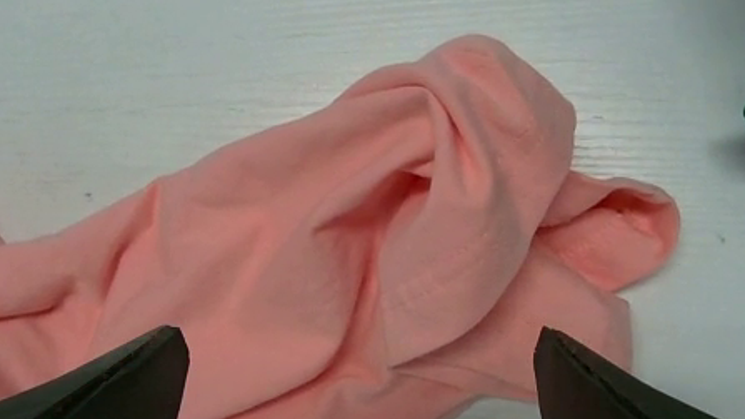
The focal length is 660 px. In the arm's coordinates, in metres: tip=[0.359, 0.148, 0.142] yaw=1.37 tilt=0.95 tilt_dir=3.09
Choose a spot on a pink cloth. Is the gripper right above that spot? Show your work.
Pink cloth: at (362, 264)
Where the gripper would land: (411, 334)
Gap right in the picture ≈ -0.021 m
Gap up in the picture ≈ 0.024 m
Picture right, in the arm's axes = (cos(yaw), sin(yaw)) = (cos(1.37), sin(1.37)) = (0.199, 0.980)
Picture up, in the arm's axes = (-sin(yaw), cos(yaw)) = (-0.980, 0.199)
Move = gap right · picture right + gap up · picture up = -0.021 · (0.199, 0.980) + 0.024 · (-0.980, 0.199) = (-0.028, -0.016) m
Target = tip + move = (0.359, 0.148) + (-0.028, -0.016) = (0.331, 0.132) m
Distance to move = √((-0.028)² + (-0.016)²) = 0.032 m
Lined up (within 0.02 m)? 0.032 ≥ 0.02, so no
